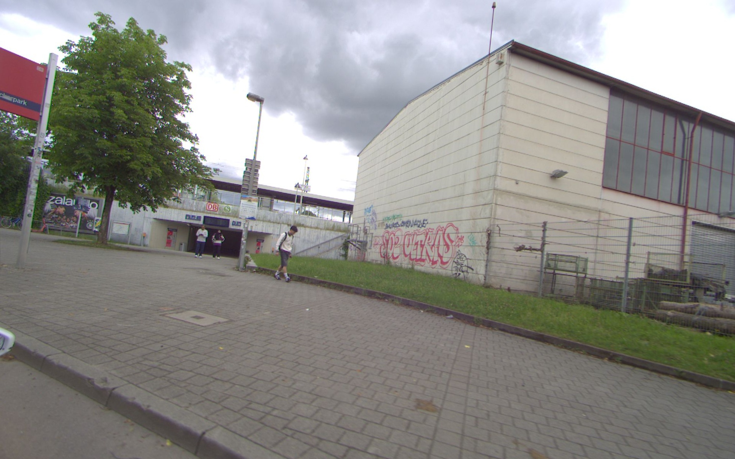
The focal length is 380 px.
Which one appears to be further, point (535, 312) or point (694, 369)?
point (535, 312)

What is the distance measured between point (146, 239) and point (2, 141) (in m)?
11.0

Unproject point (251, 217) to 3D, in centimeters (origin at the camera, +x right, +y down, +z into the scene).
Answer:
(-422, -79, 1354)

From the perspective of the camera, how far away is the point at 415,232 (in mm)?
19509

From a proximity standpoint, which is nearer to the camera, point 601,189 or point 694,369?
point 694,369

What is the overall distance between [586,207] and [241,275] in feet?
43.6

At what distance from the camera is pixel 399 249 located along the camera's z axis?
21.2 metres

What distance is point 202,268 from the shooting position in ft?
42.4

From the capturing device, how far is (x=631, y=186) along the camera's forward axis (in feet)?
52.3

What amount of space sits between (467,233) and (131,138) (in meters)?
15.6

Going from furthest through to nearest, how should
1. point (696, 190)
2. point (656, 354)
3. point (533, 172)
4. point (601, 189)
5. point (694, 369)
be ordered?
1. point (696, 190)
2. point (601, 189)
3. point (533, 172)
4. point (656, 354)
5. point (694, 369)

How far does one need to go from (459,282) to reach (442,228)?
4181 mm

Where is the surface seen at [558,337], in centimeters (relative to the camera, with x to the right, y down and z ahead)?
(325, 161, 649)

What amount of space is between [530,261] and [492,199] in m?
2.73

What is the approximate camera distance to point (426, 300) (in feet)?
28.3

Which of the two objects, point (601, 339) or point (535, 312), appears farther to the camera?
point (535, 312)

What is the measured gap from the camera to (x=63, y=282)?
21.0ft

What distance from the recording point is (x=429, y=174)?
18.7 m

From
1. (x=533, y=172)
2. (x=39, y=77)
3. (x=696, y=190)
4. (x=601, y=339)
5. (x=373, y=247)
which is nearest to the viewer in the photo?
(x=601, y=339)

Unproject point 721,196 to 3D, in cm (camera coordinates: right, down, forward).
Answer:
(1663, -197, 1781)

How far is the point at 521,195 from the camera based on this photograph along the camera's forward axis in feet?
46.2

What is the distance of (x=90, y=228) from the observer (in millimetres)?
30832

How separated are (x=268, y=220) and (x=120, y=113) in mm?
21169
